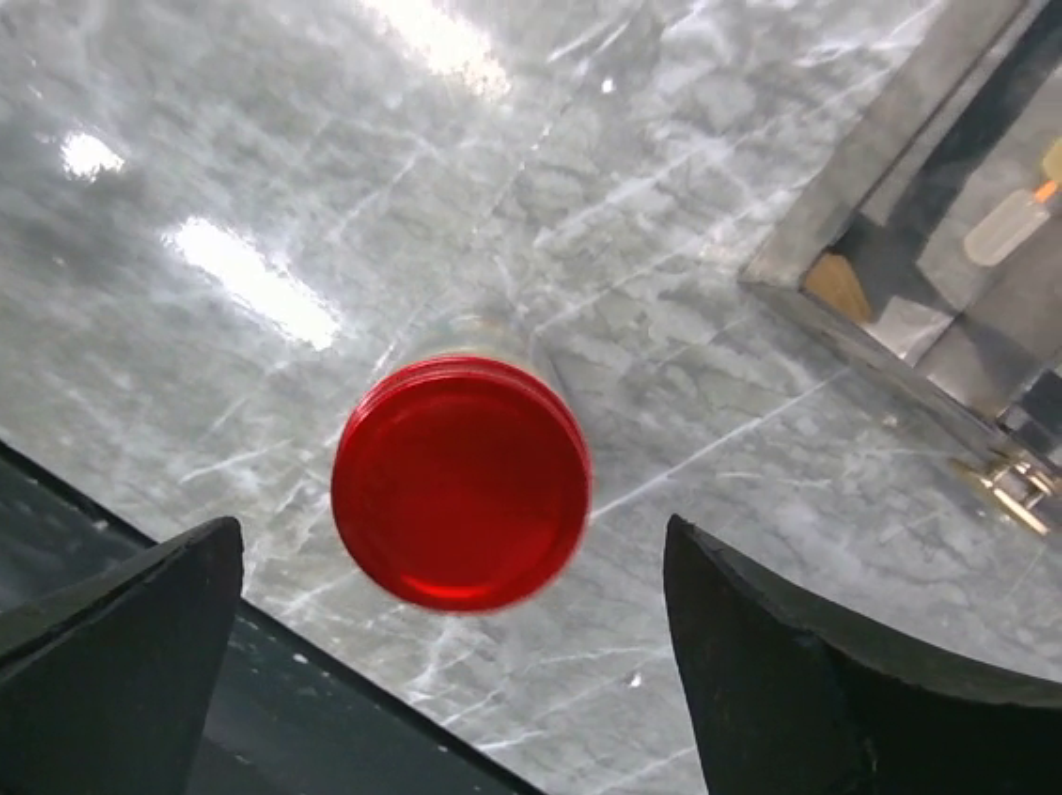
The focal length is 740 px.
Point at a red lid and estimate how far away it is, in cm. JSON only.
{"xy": [463, 459], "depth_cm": 17.3}
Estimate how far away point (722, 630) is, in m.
0.11
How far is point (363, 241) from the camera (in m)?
0.28
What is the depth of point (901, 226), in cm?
27.2
